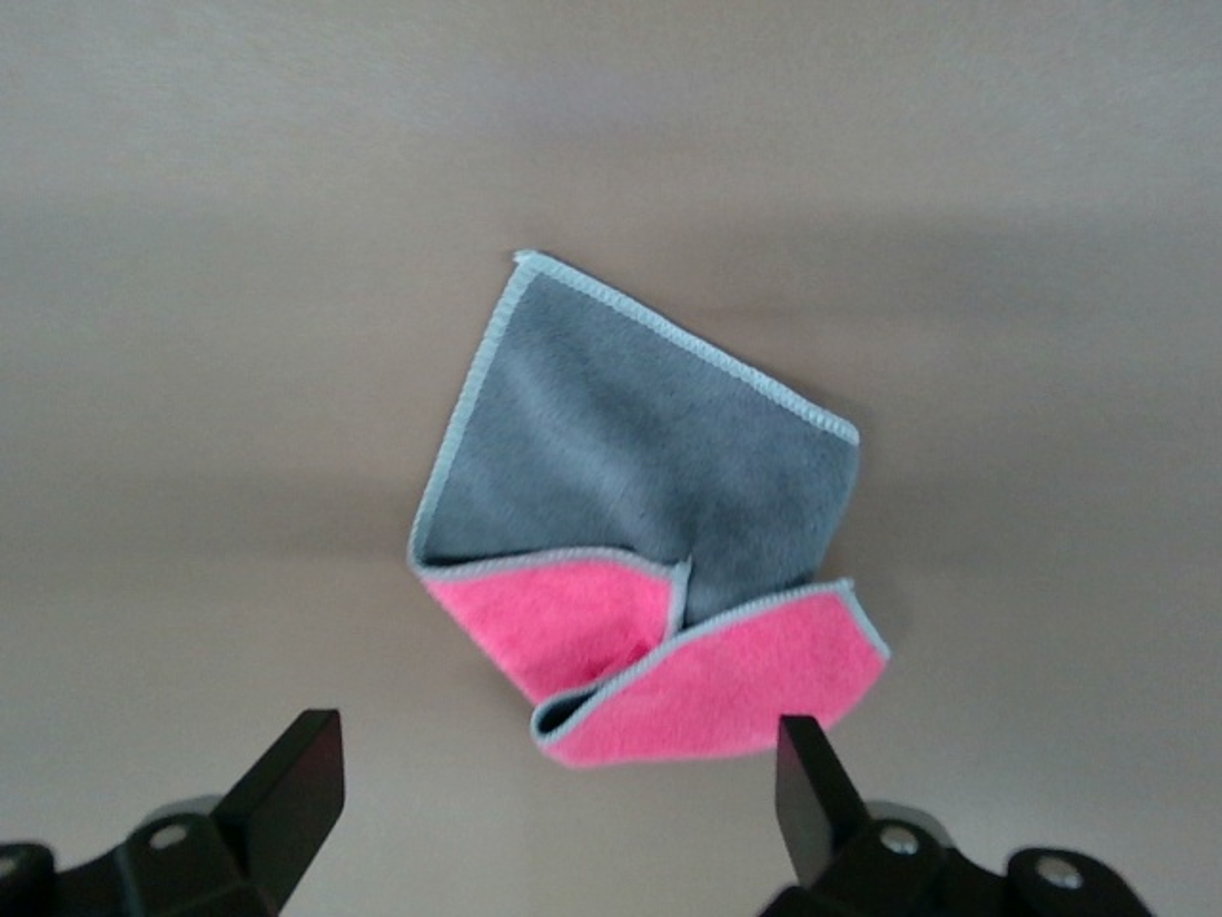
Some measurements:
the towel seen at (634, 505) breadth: 188 millimetres.
